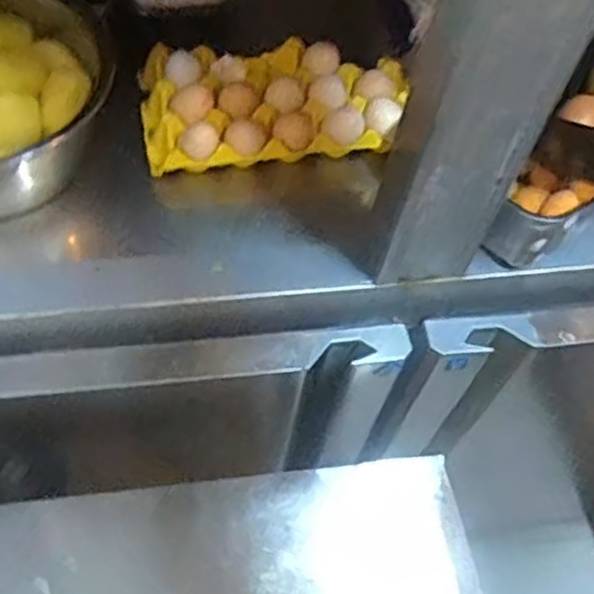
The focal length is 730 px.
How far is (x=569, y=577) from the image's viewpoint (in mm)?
1436

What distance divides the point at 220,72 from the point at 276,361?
322mm

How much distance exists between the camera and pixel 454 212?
630 mm

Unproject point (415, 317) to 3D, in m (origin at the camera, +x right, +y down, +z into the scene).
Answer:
(0.117, 0.021, 0.735)

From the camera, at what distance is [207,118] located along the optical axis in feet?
2.410

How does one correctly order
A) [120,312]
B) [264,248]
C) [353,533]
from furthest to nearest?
[353,533] → [264,248] → [120,312]

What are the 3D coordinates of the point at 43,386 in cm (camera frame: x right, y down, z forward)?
(-23.6, 8.3, 66.3)

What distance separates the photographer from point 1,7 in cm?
73.3

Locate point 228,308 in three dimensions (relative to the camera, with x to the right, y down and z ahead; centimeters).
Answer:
(-6.3, 1.1, 67.0)

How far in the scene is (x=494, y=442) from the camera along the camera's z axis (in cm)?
147.2

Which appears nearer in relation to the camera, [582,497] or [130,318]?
[130,318]

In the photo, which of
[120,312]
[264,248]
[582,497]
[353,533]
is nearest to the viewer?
[120,312]

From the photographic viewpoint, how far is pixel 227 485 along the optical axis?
0.680 m

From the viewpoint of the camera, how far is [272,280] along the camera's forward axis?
0.688 meters

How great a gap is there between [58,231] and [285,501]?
0.355 metres

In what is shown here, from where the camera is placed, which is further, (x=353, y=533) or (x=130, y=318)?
(x=353, y=533)

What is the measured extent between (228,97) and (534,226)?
1.078 feet

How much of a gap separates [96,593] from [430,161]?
0.469 m

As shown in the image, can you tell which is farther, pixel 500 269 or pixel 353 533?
pixel 353 533

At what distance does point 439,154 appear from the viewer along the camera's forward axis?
1.890 feet

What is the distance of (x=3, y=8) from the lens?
2.408 ft

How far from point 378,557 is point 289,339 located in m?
0.293

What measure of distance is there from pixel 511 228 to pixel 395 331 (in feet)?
0.460
